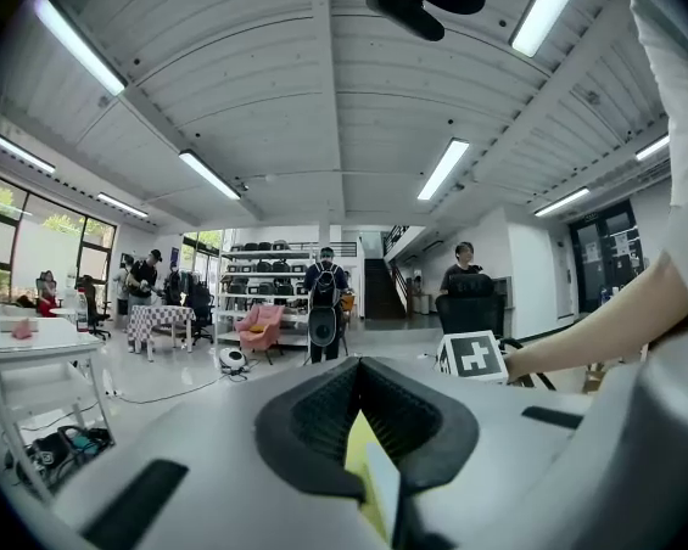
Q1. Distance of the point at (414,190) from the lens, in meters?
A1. 2.881 m

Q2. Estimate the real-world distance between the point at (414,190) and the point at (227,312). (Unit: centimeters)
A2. 418.7 cm

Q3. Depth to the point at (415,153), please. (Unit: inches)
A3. 79.7 in

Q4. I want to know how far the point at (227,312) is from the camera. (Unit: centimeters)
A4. 332.0 cm

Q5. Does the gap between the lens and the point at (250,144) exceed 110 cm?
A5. Yes

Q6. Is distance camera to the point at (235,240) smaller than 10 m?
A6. Yes

